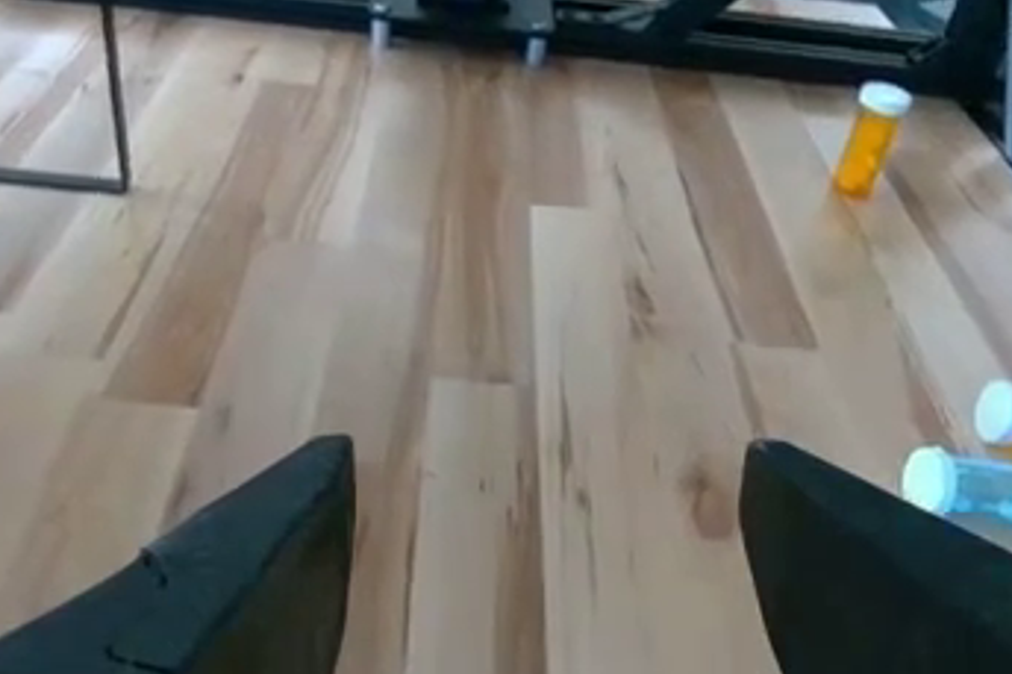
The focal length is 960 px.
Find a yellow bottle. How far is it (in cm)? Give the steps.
Position in the image: (881, 95)
Endpoints: (841, 190), (891, 86)
Size in pixels = sqrt((891 - 841)^2 + (190 - 86)^2) = 115 px
Physical size ≈ 6.2 cm
Distance = focal length * physical size / size in pixels = 960 * 6.2 / 115 = 51.8 cm
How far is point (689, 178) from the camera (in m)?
0.55
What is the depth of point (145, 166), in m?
0.50
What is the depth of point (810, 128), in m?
0.61
